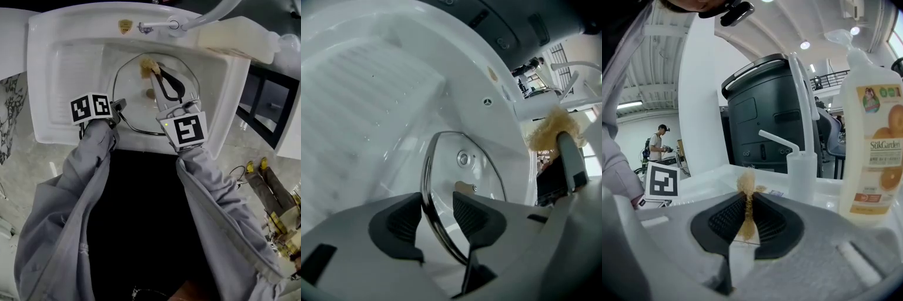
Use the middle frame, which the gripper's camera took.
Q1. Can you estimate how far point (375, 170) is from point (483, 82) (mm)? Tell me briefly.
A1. About 215 mm, straight-line.

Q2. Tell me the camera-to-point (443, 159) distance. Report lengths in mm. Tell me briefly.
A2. Around 237 mm.

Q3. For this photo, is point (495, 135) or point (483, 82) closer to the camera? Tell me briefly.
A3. Point (483, 82) is nearer the lens.

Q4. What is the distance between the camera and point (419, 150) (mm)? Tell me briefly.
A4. Depth: 182 mm.

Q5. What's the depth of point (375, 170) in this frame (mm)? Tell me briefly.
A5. Looks like 56 mm.

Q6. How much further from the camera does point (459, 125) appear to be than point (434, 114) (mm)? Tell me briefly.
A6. Just about 50 mm.

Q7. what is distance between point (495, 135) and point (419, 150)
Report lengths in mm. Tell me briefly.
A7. Close to 224 mm.

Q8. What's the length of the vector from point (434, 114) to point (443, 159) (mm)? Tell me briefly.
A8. 121 mm

